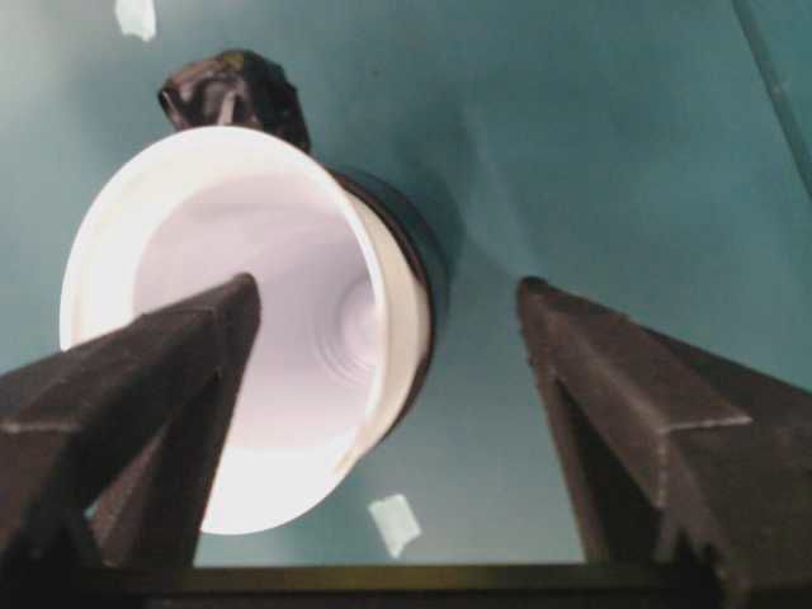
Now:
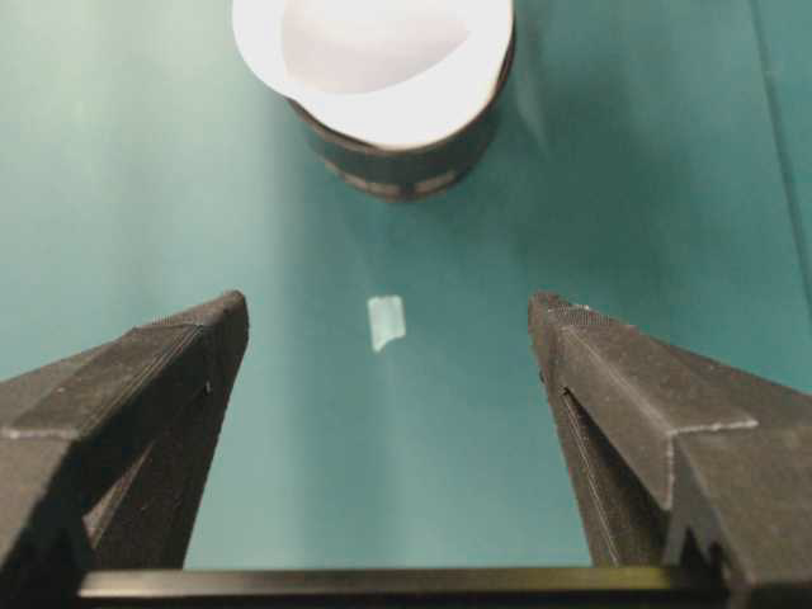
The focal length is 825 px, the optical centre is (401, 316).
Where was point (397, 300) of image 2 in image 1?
[401, 498]
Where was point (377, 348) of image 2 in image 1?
[395, 553]
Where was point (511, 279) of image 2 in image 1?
[521, 443]
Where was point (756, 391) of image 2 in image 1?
on the gripper
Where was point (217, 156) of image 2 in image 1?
hidden
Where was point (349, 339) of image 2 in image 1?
[362, 553]
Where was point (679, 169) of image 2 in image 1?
[688, 257]
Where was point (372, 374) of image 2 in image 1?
hidden
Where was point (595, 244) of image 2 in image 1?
hidden
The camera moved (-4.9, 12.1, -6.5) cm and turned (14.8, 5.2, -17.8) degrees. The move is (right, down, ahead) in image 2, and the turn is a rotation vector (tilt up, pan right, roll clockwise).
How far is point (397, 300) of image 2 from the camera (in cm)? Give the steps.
Same point in image 1: (401, 498)
Lens distortion: small
Corrected for the turn = (401, 498) rotated by (-14.8, -5.2, 17.8) degrees = (226, 717)
Disparity in y = 717 − 300 = 417 px
Pixels from centre = 717 − 316 = 401 px
Depth = (focal length × move down − pixels from centre × move ahead) / disparity = (825 × 12.1 − 401 × (-6.5)) / 417 = (9982.5 − (-2606.5)) / 417 = 12589 / 417 = 30.2 cm
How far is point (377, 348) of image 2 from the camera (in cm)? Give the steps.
Same point in image 1: (395, 553)
Lens distortion: small
Corrected for the turn = (395, 553) rotated by (-14.8, -5.2, 17.8) degrees = (198, 780)
Disparity in y = 780 − 348 = 432 px
Pixels from centre = 780 − 316 = 464 px
Depth = (focal length × move down − pixels from centre × move ahead) / disparity = (825 × 12.1 − 464 × (-6.5)) / 432 = (9982.5 − (-3016)) / 432 = 12998.5 / 432 = 30.1 cm
